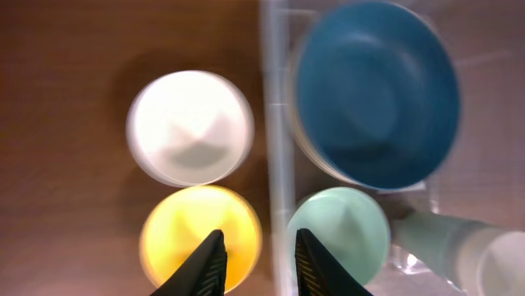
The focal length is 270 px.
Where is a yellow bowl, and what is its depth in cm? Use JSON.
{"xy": [203, 209], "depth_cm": 32.0}
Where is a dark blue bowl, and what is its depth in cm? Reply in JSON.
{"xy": [378, 106], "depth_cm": 33.1}
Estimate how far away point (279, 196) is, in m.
0.337
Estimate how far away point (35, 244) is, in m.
0.296
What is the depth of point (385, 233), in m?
0.306
